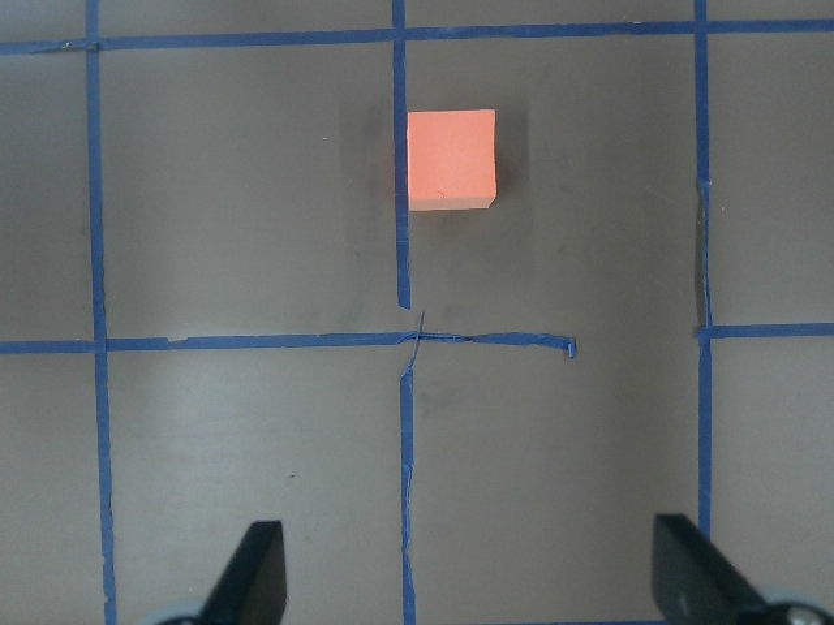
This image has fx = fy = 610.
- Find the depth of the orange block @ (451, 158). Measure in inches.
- 16.5 inches
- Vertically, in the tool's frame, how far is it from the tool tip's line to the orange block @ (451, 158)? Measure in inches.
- 5.5 inches up
